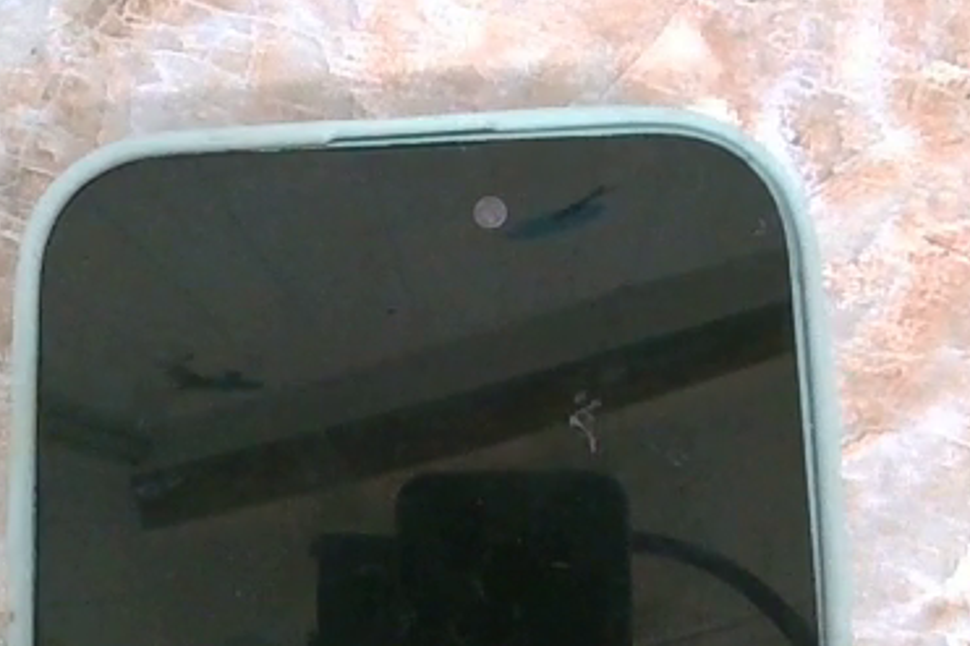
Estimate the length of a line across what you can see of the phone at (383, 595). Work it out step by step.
Actual size ~ 7.4 cm
Edge pixels: (18, 597), (844, 594)
Size in the image = sqrt((844 - 18)**2 + (597 - 594)**2) = 826 px
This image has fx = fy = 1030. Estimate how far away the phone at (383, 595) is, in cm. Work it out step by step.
Distance = focal length * actual size / size in the image = 1030 * 7.4 / 826 = 9.2 cm
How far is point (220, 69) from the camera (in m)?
0.109
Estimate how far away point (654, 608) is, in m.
0.090
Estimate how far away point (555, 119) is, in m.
0.097
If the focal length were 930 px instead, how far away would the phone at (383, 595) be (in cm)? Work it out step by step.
Distance = focal length * actual size / size in the image = 930 * 7.4 / 826 = 8.3 cm
